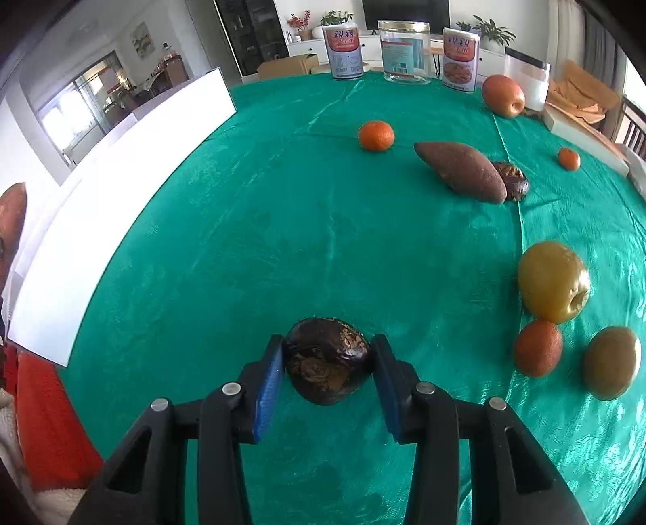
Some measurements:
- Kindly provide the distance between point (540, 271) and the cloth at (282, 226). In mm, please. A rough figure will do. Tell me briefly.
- That's roughly 180 mm.
